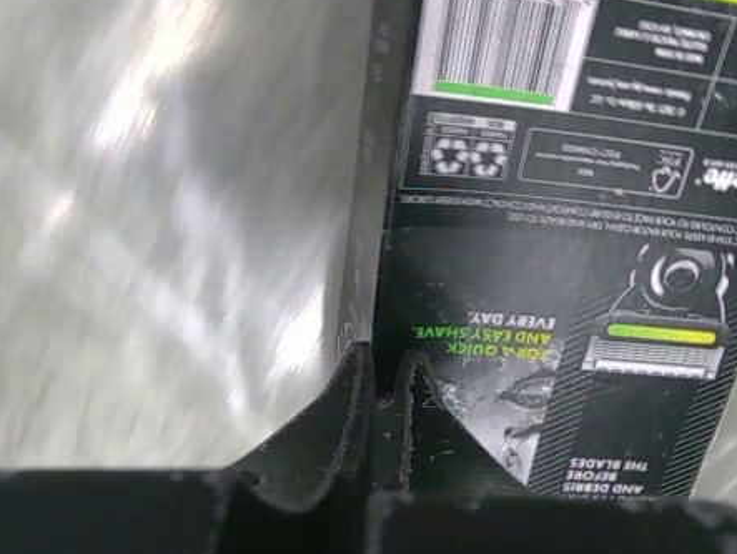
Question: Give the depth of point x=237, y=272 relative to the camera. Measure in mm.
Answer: 189

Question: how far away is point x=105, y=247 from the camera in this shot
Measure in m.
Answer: 0.182

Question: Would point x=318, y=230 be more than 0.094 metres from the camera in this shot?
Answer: Yes.

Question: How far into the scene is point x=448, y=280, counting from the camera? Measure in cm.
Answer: 13.7

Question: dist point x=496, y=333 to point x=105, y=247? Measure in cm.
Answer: 10.9

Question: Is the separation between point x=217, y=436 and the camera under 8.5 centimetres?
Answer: No.

